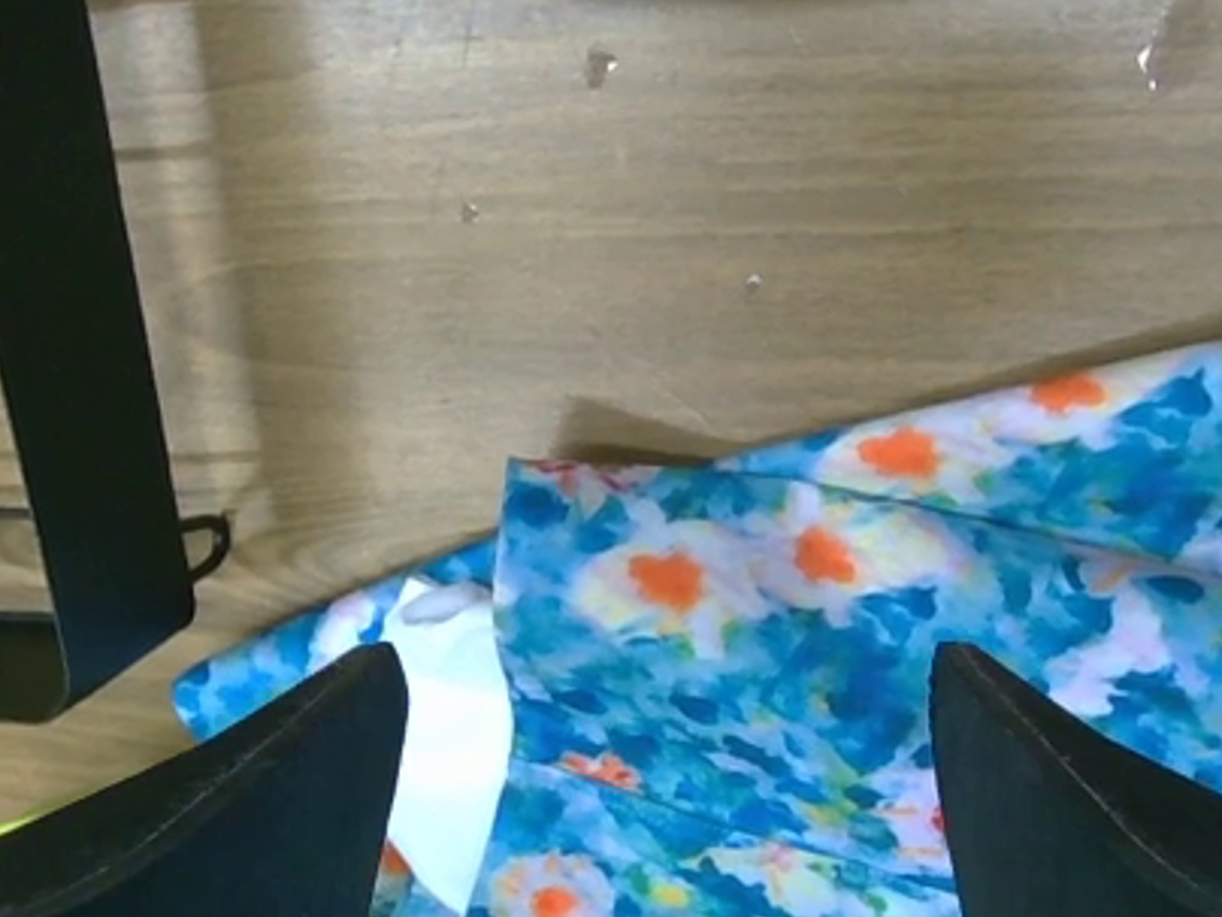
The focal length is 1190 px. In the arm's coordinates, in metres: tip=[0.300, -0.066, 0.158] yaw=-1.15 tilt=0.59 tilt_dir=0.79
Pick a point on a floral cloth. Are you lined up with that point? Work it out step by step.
Floral cloth: pixel (1187, 661)
Spot straight below the gripper: (826, 403)
Offset right in the image: about 0.085 m
Offset up in the image: about -0.051 m
Image right, in the arm's axes = (cos(yaw), sin(yaw)) = (cos(-1.15), sin(-1.15)) = (0.408, -0.913)
Image up, in the arm's axes = (-sin(yaw), cos(yaw)) = (0.913, 0.408)
Move = offset right * image right + offset up * image up = 0.085 * (0.408, -0.913) + (-0.051) * (0.913, 0.408) = (-0.012, -0.098) m
New position = tip + move = (0.300, -0.066) + (-0.012, -0.098) = (0.288, -0.164) m
Length of the move = sqrt((-0.012)^2 + (-0.098)^2) = 0.099 m
Lined up (within 0.02 m)? 0.099 >= 0.02, so no
